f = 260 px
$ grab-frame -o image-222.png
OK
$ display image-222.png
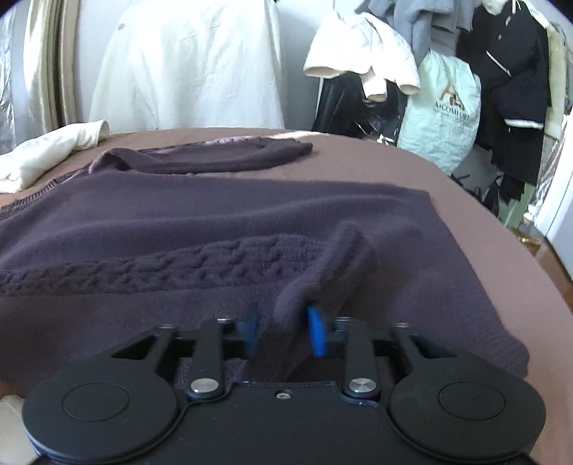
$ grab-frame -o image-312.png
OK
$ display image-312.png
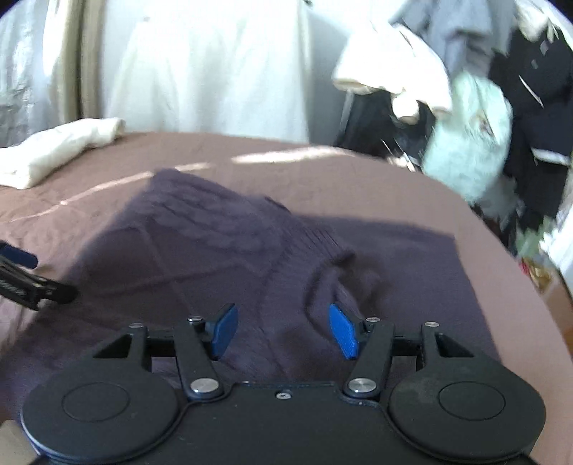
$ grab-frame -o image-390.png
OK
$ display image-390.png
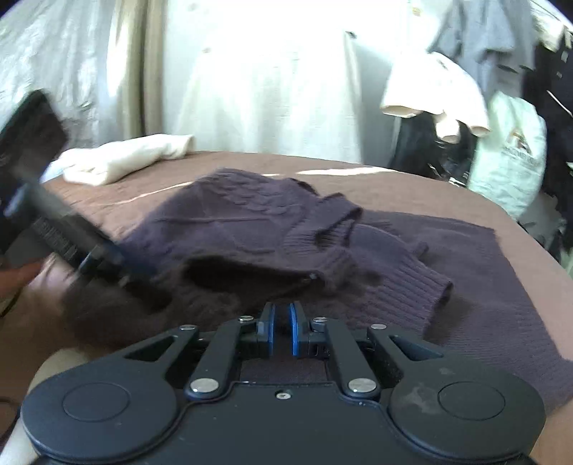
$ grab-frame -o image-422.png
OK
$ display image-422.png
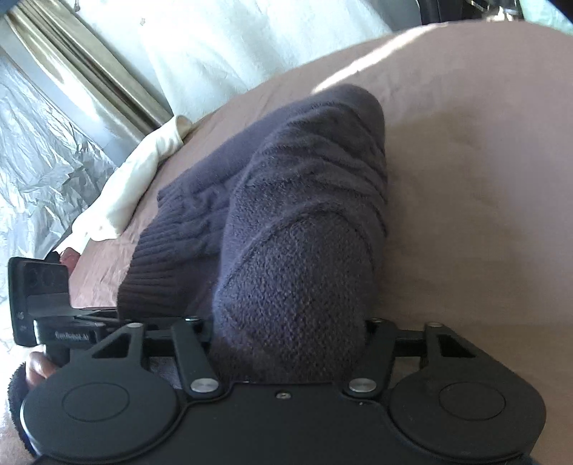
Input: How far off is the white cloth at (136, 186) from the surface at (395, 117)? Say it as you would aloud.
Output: Fifty-two centimetres.
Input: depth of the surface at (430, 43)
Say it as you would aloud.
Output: Twenty-eight centimetres.
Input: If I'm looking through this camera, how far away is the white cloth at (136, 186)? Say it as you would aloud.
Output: Fifty-one centimetres.
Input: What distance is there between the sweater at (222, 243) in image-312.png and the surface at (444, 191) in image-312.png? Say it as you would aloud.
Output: Sixty centimetres.
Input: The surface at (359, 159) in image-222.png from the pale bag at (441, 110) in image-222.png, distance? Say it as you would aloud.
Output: Fifty-nine centimetres.
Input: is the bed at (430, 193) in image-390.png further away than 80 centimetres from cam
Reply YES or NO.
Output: NO.
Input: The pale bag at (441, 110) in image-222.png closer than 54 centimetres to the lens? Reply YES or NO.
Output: NO.
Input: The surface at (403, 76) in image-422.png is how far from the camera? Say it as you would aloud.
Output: Twenty-seven centimetres.
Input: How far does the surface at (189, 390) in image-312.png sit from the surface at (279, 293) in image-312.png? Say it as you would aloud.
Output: Twenty centimetres.
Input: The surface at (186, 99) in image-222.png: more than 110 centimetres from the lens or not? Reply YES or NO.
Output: NO.
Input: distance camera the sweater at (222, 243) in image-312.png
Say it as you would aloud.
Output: Thirty centimetres.
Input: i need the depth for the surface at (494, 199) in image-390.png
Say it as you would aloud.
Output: Eighty-two centimetres.
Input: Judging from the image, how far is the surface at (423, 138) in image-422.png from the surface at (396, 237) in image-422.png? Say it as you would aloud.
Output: Eleven centimetres.
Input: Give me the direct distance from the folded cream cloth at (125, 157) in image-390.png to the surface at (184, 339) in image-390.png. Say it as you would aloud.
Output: Sixty-six centimetres.
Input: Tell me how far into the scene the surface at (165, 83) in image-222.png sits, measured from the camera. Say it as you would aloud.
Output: Seventy-three centimetres.
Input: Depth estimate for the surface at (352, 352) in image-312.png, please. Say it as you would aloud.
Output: Nine centimetres.
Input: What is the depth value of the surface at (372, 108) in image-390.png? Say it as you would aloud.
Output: One hundred six centimetres.
